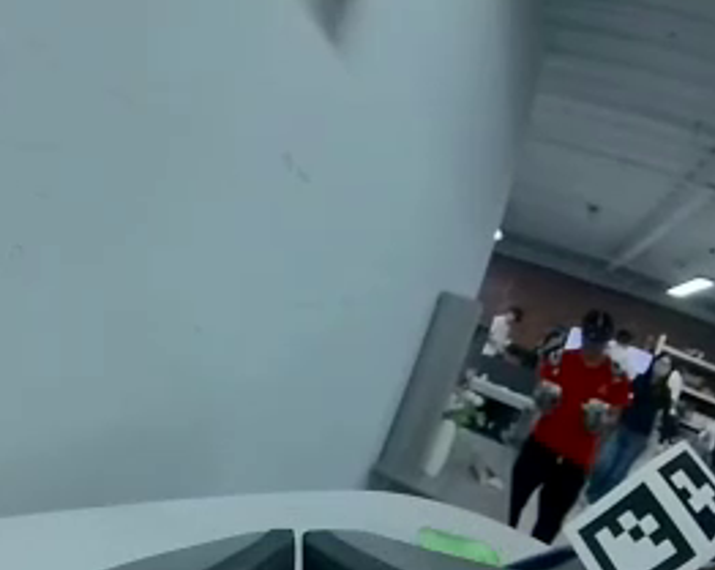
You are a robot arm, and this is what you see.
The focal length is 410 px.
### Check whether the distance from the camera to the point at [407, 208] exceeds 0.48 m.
yes

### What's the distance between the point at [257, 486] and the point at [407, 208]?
0.582 m

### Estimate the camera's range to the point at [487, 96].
1.179 m

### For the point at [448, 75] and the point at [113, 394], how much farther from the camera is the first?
0.530 m

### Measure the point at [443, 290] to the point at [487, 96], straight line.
0.607 m

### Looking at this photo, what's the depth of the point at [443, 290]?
1.368 m

